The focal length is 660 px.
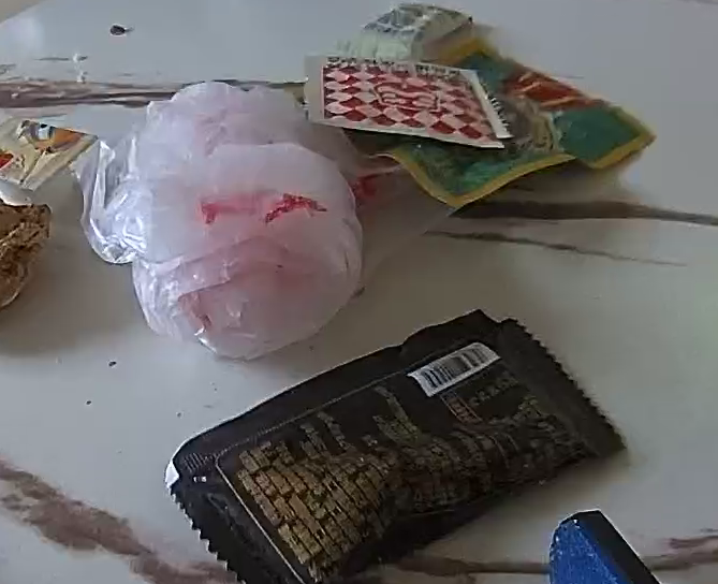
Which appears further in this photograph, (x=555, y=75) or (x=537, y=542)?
(x=555, y=75)

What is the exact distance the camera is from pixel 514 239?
0.212 metres

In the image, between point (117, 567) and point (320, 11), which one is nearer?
point (117, 567)

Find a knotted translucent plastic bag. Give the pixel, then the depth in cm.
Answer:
(235, 235), 16.7 cm

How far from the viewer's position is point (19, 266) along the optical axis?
0.644 ft

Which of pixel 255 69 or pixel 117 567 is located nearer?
pixel 117 567

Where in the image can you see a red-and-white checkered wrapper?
[407, 101]

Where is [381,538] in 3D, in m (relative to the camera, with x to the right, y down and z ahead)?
(0.005, 0.052, 0.140)

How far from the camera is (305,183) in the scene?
17.7 centimetres

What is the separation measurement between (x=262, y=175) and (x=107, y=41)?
0.225 m

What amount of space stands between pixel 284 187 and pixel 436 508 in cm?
8.7

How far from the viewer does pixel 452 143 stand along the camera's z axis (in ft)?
0.725

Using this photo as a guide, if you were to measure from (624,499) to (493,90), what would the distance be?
0.174 meters

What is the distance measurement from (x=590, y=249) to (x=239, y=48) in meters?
0.198

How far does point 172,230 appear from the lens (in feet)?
0.553

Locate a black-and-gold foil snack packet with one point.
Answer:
(396,461)

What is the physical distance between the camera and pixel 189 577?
5.50 inches

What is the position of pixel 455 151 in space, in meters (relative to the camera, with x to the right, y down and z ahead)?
(0.032, -0.045, 0.221)

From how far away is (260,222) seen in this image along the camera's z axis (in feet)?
0.553

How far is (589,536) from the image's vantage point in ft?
0.336
